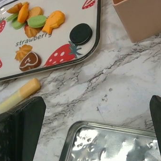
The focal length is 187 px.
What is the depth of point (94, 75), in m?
0.317
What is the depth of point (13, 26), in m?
0.483
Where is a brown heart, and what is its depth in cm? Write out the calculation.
Position in the image: (31, 62)
Opposite edges: (22, 71), (37, 55)
Size in pixels = sqrt((37 - 22)^2 + (71 - 55)^2) = 22 px
Physical size ≈ 4.7 cm
Distance from the camera = focal length * physical size / size in pixels = 187 * 4.7 / 22 = 39.9 cm
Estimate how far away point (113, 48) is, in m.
0.326
